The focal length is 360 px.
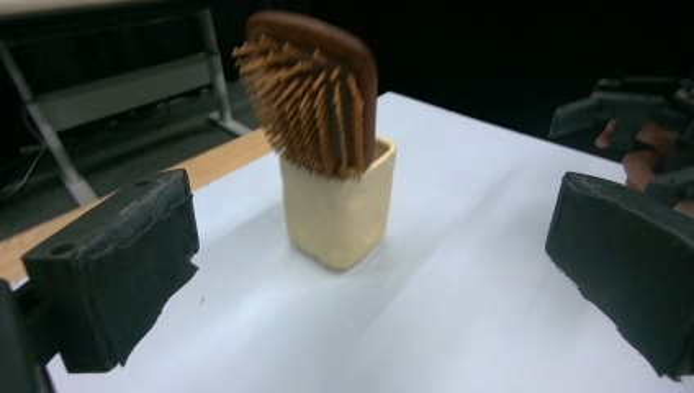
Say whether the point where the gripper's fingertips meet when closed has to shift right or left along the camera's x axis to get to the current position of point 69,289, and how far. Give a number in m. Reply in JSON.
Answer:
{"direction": "left", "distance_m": 0.054}

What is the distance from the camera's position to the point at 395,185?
44.7 cm

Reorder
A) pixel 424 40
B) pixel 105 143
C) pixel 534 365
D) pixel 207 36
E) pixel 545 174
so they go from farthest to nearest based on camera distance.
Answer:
pixel 105 143
pixel 207 36
pixel 424 40
pixel 545 174
pixel 534 365

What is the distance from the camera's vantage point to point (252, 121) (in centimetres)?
197.5

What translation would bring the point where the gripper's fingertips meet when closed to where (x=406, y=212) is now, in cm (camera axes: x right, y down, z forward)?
(6.0, 1.2, 29.7)

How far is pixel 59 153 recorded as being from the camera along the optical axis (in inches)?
53.72

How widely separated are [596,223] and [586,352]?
0.274 meters

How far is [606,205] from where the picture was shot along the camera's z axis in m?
0.071

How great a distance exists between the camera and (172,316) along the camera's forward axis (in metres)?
0.294

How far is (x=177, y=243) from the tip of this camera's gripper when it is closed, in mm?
59

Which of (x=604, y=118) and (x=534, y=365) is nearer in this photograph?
(x=534, y=365)

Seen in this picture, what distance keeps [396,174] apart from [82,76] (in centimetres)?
178.3

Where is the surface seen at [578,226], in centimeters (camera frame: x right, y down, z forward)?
(5.1, 0.7, 7.7)

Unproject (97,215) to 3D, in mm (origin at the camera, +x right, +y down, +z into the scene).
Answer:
(-46, 4, 65)

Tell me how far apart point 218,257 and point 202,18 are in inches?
61.83

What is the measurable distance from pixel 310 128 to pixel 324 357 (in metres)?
0.172

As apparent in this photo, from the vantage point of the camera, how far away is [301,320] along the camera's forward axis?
11.61 inches

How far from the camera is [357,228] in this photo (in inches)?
11.92

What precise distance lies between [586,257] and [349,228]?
0.226 meters

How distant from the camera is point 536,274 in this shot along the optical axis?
1.112ft

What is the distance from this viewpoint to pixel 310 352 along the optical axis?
0.273m

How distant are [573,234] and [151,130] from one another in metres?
2.149

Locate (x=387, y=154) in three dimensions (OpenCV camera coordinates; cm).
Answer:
(3.5, -3.4, 29.6)

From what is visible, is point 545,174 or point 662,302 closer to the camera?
point 662,302

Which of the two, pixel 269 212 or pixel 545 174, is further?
pixel 545 174

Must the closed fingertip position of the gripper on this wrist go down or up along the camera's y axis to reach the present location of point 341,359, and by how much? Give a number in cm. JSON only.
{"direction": "down", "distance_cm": 11.8}

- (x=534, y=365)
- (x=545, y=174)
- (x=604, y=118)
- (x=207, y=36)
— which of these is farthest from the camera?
(x=207, y=36)
